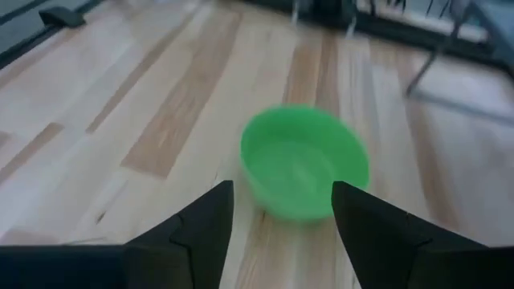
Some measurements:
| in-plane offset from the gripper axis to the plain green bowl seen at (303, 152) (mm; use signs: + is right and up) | [39, -50] |
